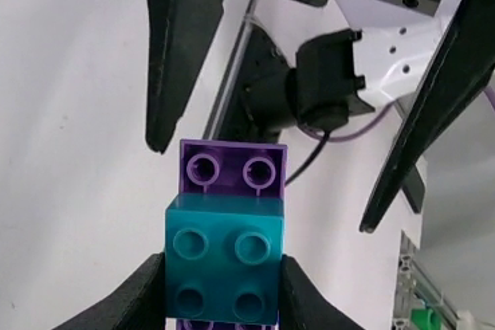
- i need the depth for the purple brick @ (213, 165)
Options: 24 in | 49 in | 6 in | 12 in
- 6 in
- Verify: width of the turquoise brick @ (223, 239) > 0.7 in?
Options: Yes | No
- Yes
